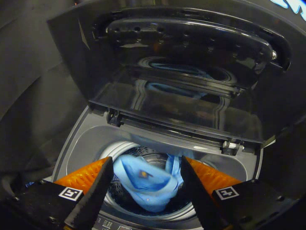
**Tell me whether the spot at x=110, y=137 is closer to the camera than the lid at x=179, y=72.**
No.

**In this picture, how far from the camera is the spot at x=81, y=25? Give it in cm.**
10.9 cm.

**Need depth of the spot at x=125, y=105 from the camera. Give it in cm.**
23.3 cm.

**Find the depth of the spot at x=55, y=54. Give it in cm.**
39.5 cm.

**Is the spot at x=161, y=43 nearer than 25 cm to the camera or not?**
Yes.

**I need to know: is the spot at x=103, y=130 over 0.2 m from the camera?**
Yes.

